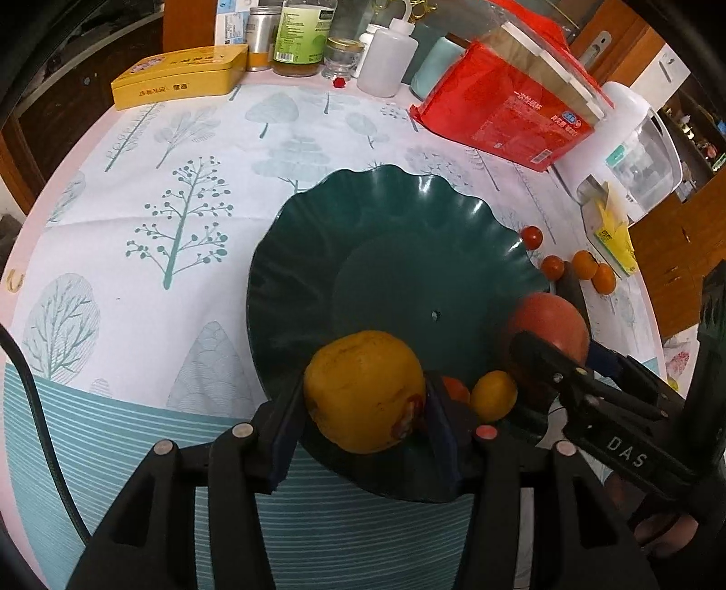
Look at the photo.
does point x=447, y=505 sit closer to the lens than point x=491, y=307 does
Format: JSON
Answer: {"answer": true}
Where along the depth axis is point x=353, y=180, counting from the camera? In centimeters, please. Format: JSON
Answer: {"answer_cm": 19.0}
I need the actual distance from point x=447, y=505 to point x=390, y=408, not the on-screen one. In centimeters, please. Format: JSON
Answer: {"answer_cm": 12.2}
what depth is point x=390, y=408 at
In centimeters, please. Format: JSON
Answer: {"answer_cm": 8.8}
Compare the depth of point x=140, y=183 and point x=539, y=137; which is closer to the camera? Format: JSON
Answer: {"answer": "point x=140, y=183"}
